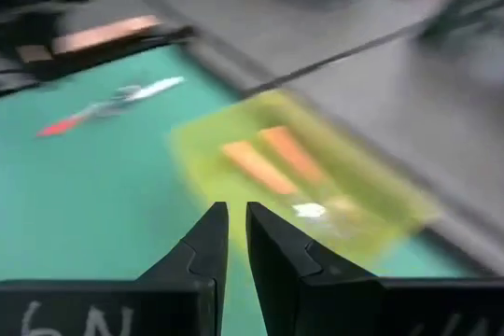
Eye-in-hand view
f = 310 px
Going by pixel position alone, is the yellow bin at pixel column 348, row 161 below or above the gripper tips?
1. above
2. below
1
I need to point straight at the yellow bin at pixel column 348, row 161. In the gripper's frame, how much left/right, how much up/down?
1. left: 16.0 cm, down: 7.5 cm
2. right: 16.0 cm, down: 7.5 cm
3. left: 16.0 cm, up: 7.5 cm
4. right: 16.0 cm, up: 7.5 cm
2
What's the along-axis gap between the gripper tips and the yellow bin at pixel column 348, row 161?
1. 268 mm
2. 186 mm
1
